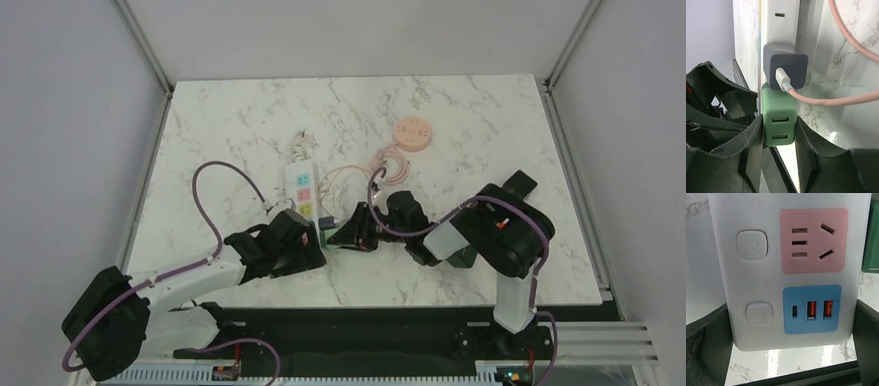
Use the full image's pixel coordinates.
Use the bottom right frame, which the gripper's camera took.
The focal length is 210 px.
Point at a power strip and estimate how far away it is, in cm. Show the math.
Pixel: (766, 230)
Endpoints: (717, 250), (863, 250)
Apparent span = 863 − 717 = 146 px
True span ≈ 7.4 cm
Depth = focal length × true span / apparent span = 210 × 7.4 / 146 = 10.6 cm
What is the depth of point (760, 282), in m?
0.112
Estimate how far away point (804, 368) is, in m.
0.207
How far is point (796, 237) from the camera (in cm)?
10.2
